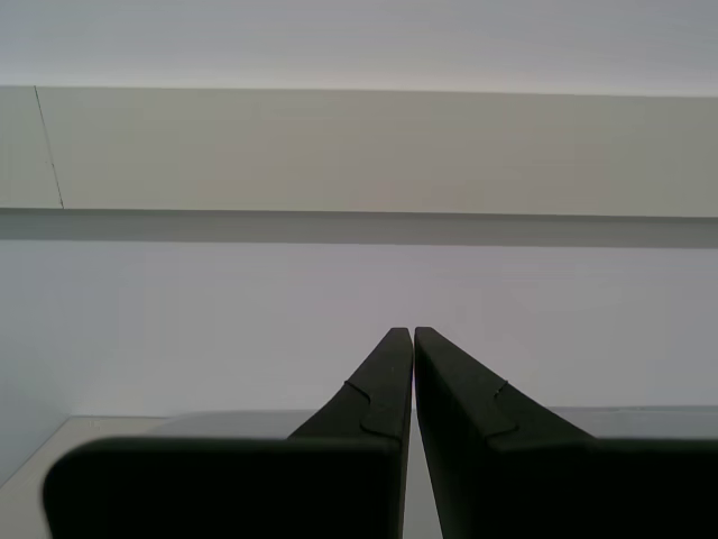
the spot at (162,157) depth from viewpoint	44 centimeters.
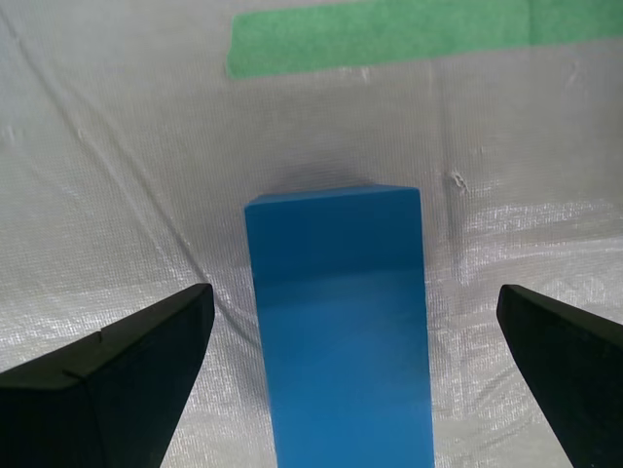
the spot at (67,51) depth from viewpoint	11 centimeters.
